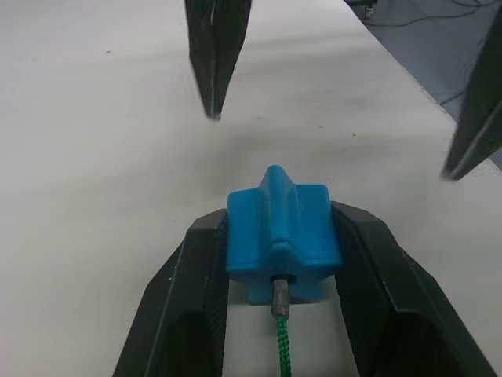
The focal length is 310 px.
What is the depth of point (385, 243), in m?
0.069
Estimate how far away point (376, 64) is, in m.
0.199
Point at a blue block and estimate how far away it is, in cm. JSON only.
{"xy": [281, 228], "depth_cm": 7.5}
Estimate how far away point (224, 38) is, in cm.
9.2
